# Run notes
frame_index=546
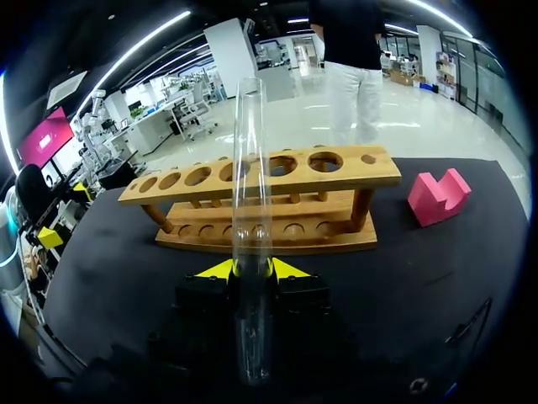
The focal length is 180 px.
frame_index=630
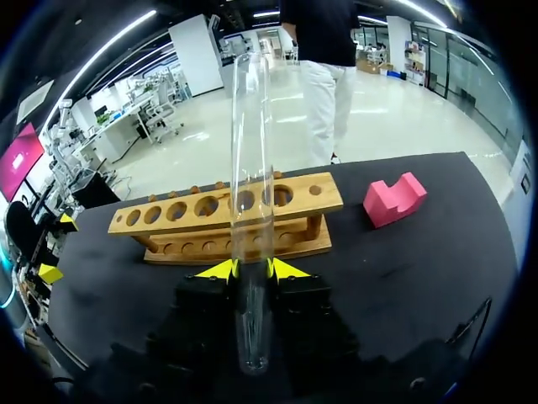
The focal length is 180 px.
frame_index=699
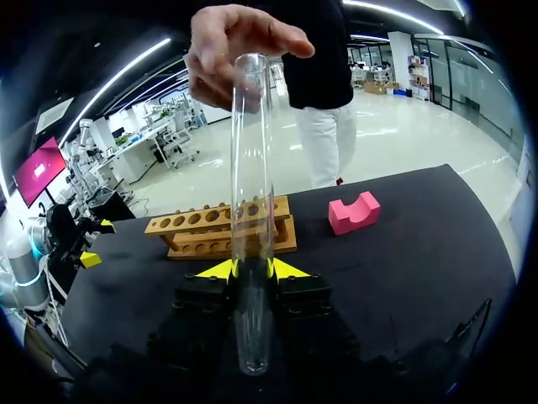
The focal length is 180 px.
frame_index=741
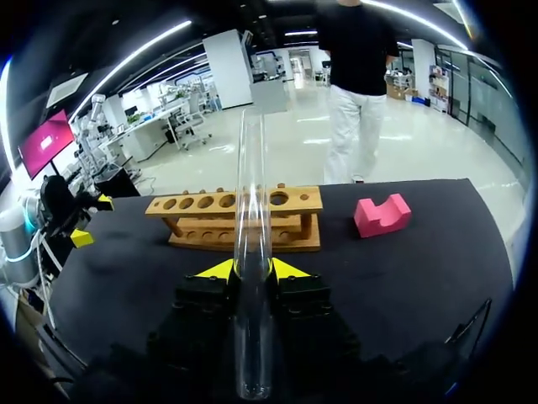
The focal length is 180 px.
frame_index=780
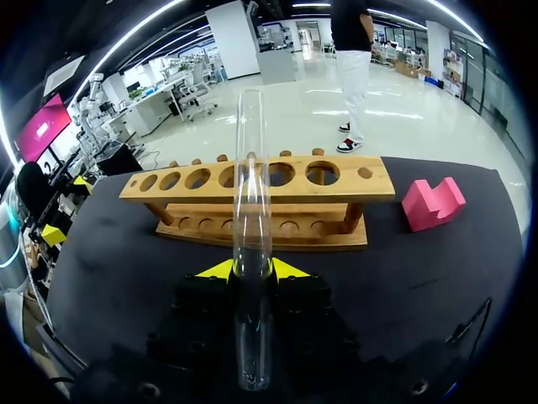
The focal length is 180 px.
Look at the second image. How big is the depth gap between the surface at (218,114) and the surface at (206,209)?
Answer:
2.55 m
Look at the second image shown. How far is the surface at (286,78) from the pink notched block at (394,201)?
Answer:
4.51 m
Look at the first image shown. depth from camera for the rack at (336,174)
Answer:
0.09 m
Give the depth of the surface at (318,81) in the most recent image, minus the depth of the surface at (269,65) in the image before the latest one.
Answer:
-1.50 m
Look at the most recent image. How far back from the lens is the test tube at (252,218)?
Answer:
0.09 m
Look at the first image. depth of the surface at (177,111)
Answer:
2.88 m
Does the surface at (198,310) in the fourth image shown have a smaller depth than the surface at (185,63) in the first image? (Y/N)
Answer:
Y
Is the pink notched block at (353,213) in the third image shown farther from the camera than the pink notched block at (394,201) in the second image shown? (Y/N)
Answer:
Y
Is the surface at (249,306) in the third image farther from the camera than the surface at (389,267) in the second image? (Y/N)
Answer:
N
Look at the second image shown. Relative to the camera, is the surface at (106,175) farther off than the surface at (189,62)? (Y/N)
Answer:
N
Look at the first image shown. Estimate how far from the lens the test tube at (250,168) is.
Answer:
0.09 m
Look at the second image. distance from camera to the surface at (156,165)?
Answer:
2.04 m
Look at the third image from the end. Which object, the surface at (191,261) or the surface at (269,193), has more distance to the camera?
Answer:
the surface at (191,261)
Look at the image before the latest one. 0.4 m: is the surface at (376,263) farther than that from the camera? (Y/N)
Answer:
N
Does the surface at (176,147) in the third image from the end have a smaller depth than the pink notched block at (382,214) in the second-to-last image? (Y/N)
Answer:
N
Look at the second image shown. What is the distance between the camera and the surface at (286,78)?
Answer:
3.61 m
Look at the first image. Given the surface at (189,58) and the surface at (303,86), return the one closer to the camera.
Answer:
the surface at (303,86)
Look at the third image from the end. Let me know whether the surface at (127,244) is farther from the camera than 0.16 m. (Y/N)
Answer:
Y
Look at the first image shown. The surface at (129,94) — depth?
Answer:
4.43 m
